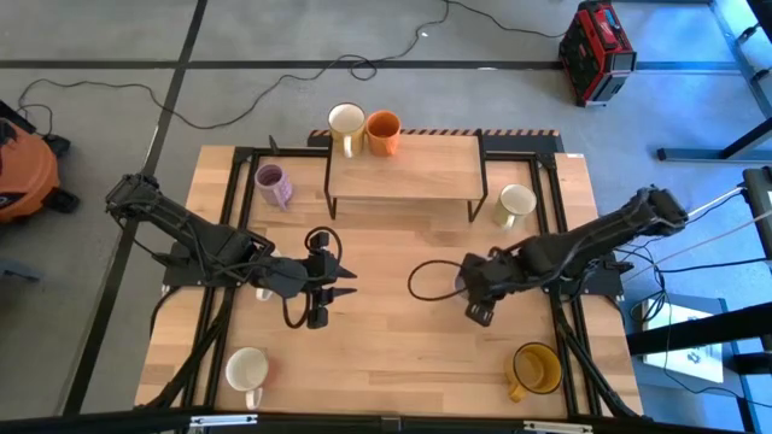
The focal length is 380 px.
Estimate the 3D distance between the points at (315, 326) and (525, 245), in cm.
40.2
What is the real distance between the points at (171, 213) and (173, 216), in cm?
0.5
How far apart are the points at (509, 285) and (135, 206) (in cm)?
67.1
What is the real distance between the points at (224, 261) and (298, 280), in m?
0.128
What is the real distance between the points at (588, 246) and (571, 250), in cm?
2.8
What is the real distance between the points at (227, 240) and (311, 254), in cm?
14.3
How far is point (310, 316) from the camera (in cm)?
70.2
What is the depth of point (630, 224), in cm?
65.4
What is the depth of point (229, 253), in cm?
63.6
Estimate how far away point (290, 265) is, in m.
0.613
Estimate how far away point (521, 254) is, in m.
0.697
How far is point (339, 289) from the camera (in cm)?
74.6
